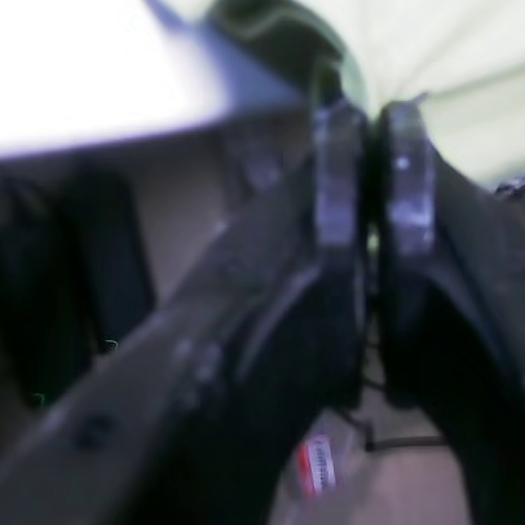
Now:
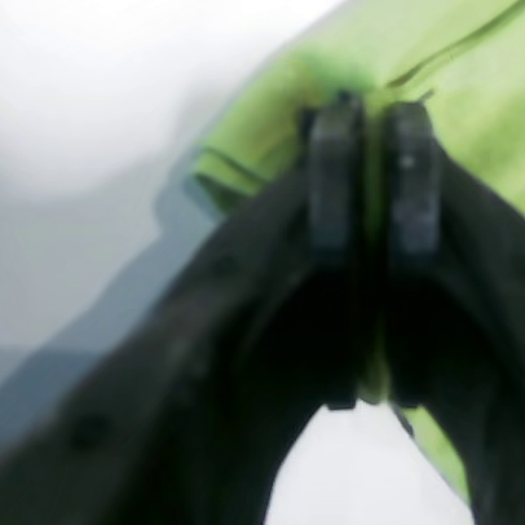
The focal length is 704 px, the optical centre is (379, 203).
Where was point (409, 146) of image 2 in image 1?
on the gripper
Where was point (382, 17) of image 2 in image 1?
out of view
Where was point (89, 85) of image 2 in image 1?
out of view
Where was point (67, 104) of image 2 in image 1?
out of view
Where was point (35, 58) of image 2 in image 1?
out of view
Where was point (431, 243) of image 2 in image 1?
on the gripper
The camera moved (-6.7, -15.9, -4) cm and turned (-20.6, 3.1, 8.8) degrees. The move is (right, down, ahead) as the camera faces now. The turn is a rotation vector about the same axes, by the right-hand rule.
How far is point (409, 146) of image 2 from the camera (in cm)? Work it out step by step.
Match in image 1: it moves with the camera, so can't triangulate
Depth by eye ≈ 9.1 cm
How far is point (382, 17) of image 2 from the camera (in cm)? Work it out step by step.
Match in image 1: out of view, so can't triangulate
Depth by eye ≈ 12.9 cm
